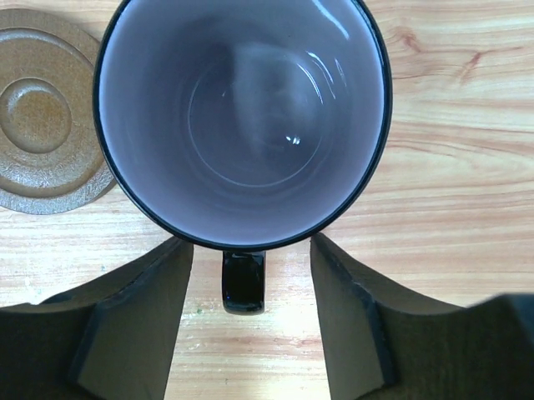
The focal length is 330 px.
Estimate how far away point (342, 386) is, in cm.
9.3
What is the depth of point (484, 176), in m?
0.192
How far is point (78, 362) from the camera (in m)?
0.060
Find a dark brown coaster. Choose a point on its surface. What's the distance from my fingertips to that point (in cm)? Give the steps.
Where the fingertips would meet: pixel (250, 240), depth ≈ 14.9 cm
Dark brown coaster: pixel (54, 171), depth ≈ 18.2 cm
Ahead = object depth − fingertip depth = 18.2 − 14.9 = 3.3 cm
Right of the fingertips ≈ -11.3 cm
Down from the fingertips ≈ -3.5 cm
Straight-line distance = √(ahead² + right² + down²) = √(3.3² + (-11.3)² + (-3.5)²) = 12.3 cm
